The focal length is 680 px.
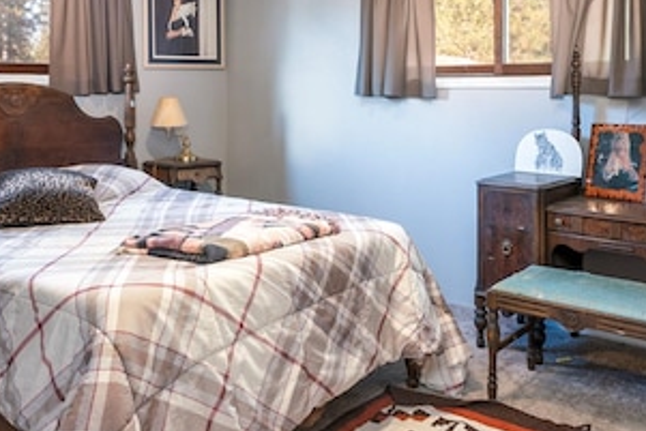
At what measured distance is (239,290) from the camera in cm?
200

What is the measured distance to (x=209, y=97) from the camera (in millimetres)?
4772

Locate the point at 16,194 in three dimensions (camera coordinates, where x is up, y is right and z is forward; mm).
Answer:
(92, -1335, 2821)

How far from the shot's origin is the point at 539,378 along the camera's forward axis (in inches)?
123

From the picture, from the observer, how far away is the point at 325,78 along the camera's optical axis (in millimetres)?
4425

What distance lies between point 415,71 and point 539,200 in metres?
1.17

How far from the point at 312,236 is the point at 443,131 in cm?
179

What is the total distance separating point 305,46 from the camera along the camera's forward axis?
4.47m

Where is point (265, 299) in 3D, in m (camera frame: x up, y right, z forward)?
(-0.25, -0.18, 2.08)

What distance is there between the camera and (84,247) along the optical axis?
2.36 m

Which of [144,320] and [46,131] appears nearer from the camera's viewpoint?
[144,320]

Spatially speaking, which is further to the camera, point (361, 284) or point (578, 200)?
point (578, 200)

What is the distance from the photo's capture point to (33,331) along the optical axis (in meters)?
1.79

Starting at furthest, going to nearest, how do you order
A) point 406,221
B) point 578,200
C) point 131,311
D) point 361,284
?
point 406,221 → point 578,200 → point 361,284 → point 131,311

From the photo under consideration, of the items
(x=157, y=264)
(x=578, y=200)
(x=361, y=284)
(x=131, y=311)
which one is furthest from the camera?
(x=578, y=200)

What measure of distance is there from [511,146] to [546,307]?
1330 mm

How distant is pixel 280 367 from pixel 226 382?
24 cm

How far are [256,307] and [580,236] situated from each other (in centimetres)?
175

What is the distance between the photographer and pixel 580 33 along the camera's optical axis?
3440 mm

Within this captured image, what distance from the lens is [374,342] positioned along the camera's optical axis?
8.33 ft

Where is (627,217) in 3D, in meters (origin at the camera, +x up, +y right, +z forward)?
(0.01, 1.26, 3.02)

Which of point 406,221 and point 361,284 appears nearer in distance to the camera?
point 361,284

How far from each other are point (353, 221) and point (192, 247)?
86cm
